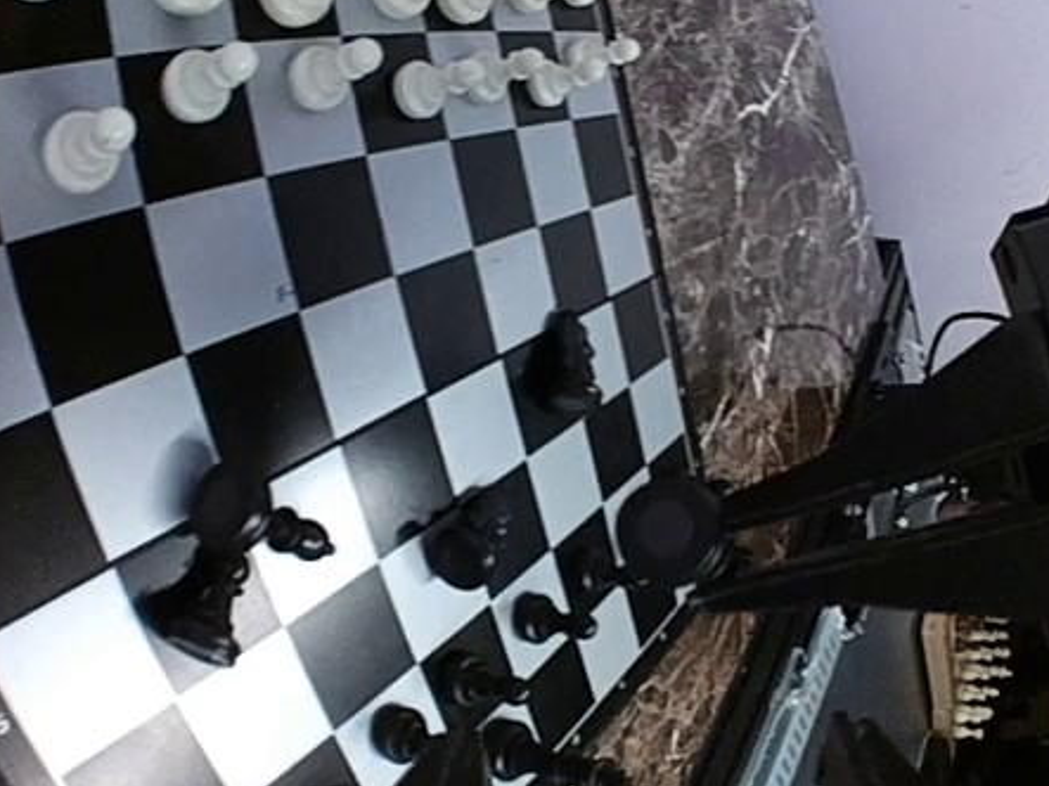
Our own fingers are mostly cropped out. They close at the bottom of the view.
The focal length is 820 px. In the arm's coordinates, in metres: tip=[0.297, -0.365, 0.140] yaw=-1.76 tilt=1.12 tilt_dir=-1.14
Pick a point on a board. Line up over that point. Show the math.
Board: pixel (309, 297)
Spot straight below the gripper: (247, 646)
Gap right in the image ≈ 0.025 m
Gap up in the image ≈ 0.074 m
Image right, in the arm's axes = (cos(yaw), sin(yaw)) = (cos(-1.76), sin(-1.76)) = (-0.188, -0.982)
Image up, in the arm's axes = (-sin(yaw), cos(yaw)) = (0.982, -0.188)
Move = gap right × image right + gap up × image up = 0.025 × (-0.188, -0.982) + 0.074 × (0.982, -0.188) = (0.068, -0.038) m
Goal = tip + move = (0.297, -0.365) + (0.068, -0.038) = (0.365, -0.403) m
Length of the move = √(0.068² + (-0.038)²) = 0.078 m
Lined up to begin with (within 0.02 m)? 0.078 ≥ 0.02, so no
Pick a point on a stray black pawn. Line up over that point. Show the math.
Stray black pawn: pixel (541, 621)
Spot straight below the gripper: (247, 646)
Gap right in the image ≈ 0.103 m
Gap up in the image ≈ -0.013 m, ignoring height (the point only appears above the landing spot because of the viewpoint)
Image right, in the arm's axes = (cos(yaw), sin(yaw)) = (cos(-1.76), sin(-1.76)) = (-0.188, -0.982)
Image up, in the arm's axes = (-sin(yaw), cos(yaw)) = (0.982, -0.188)
Move = gap right × image right + gap up × image up = 0.103 × (-0.188, -0.982) + (-0.013) × (0.982, -0.188) = (-0.032, -0.099) m
Goal = tip + move = (0.297, -0.365) + (-0.032, -0.099) = (0.265, -0.464) m
Length of the move = √((-0.032)² + (-0.099)²) = 0.104 m
Lined up to begin with (within 0.02 m)? 0.104 ≥ 0.02, so no
